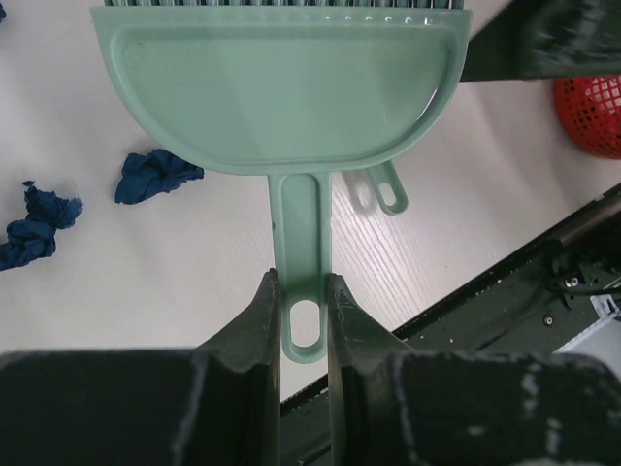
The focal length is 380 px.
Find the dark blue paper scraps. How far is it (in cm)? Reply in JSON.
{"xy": [155, 175], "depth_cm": 35.0}
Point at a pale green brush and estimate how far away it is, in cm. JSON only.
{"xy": [282, 87], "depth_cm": 12.7}
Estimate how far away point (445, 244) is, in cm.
42.8
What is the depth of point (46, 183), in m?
0.34
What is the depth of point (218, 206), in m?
0.37
